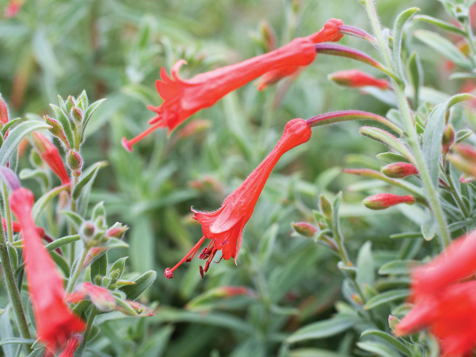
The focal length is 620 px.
> If you measured straight from the green leaf at (322, 329) to the long red floral tube at (228, 79) with a ruler, what would you get? Use centimeters. Tell me briefly.
Roughly 5.7 centimetres in a straight line.
> Depth of the spot at pixel (362, 288) from the viewer? Use centimeters. Answer in a sentence.
It's roughly 12.2 centimetres from the lens.
> For this image, determine the depth of the long red floral tube at (228, 79). Use centimeters. Tell me briefly.
Estimated at 10.0 centimetres.
> Pick the farther one: the red flower bud at (357, 79) or the spot at pixel (384, 224). Answer in a sentence.
The spot at pixel (384, 224) is further.
> Find the depth of the green leaf at (322, 329). Use centimeters. Answer in a sentence.
The depth is 12.6 centimetres.
